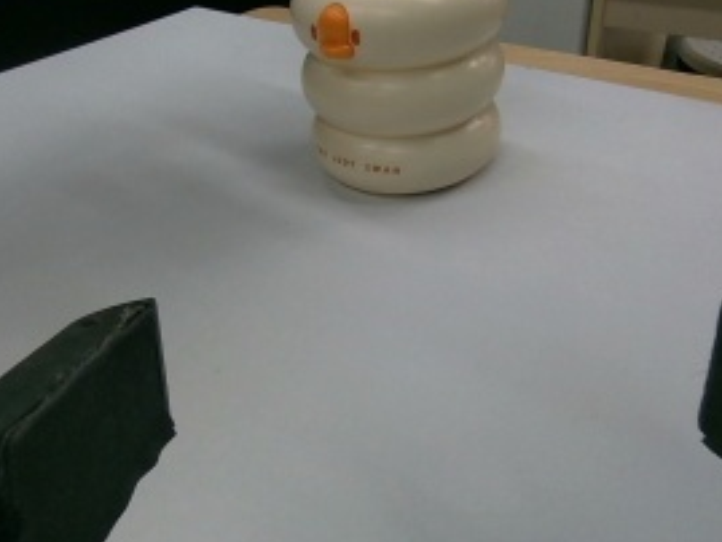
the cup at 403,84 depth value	26.1cm
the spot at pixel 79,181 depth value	35.3cm
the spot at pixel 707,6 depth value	122.5cm
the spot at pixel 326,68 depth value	27.2cm
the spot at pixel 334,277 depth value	25.8cm
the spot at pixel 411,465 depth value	17.9cm
